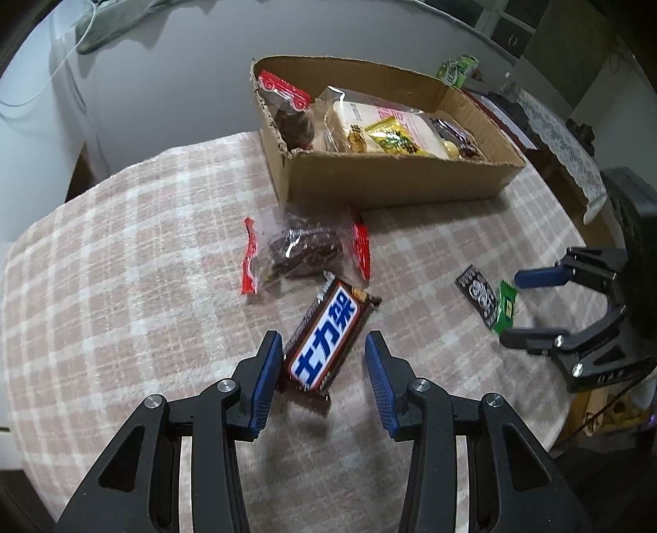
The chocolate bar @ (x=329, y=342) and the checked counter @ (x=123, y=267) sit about 149 millimeters from each other.
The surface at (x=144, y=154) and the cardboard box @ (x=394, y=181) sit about 680 millimeters from each other.
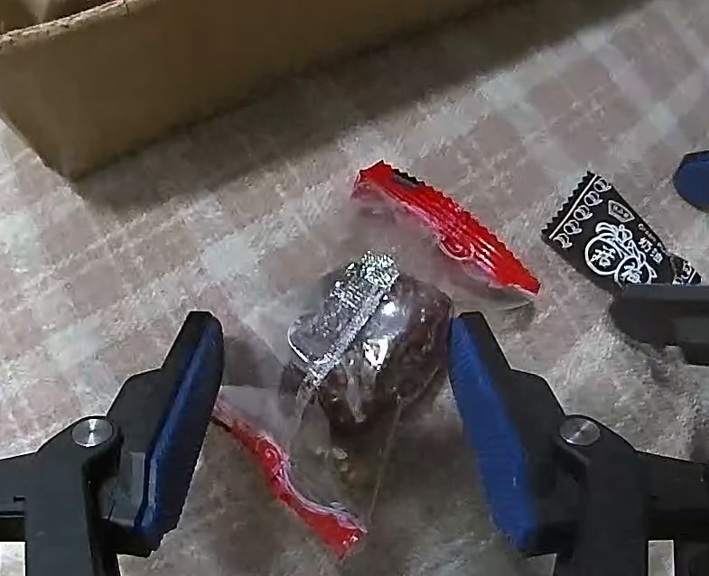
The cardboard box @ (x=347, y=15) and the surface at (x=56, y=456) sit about 116 millimeters from each other.
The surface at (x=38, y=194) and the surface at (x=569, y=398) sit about 158 millimeters from each other.
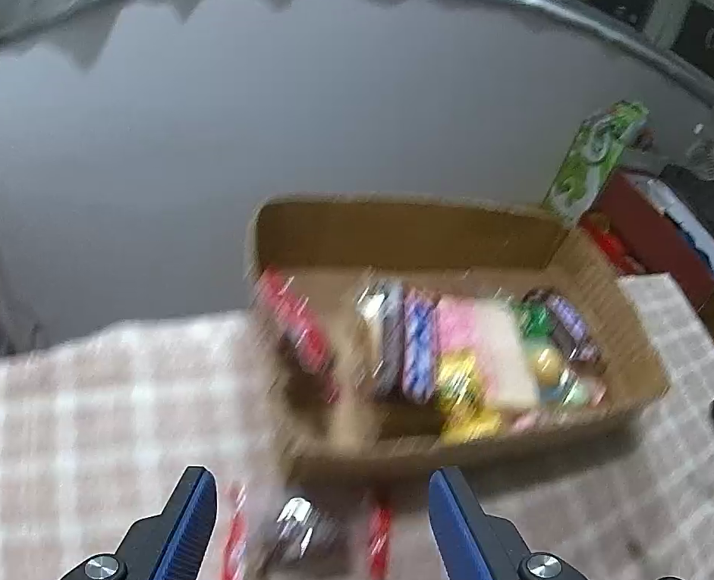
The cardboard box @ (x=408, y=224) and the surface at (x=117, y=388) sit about 219 millimeters from each other.
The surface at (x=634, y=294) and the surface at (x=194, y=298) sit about 717 millimeters from each other.
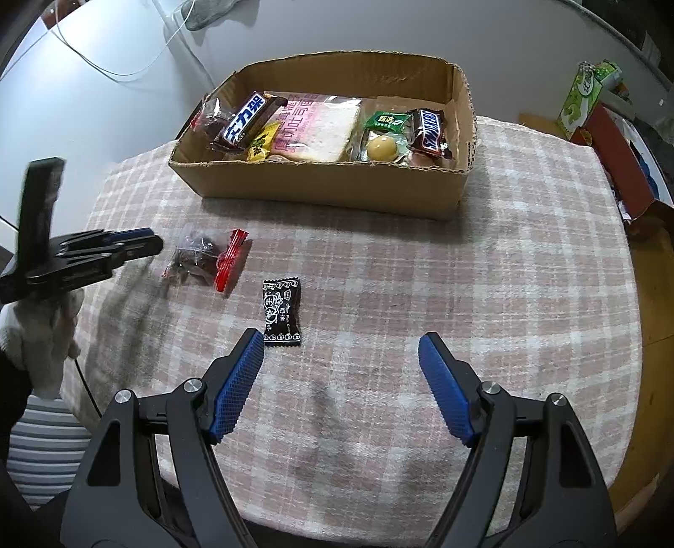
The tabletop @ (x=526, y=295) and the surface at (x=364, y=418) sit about 149 millimeters from each other.
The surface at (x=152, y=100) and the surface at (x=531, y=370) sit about 822 millimeters from each other.
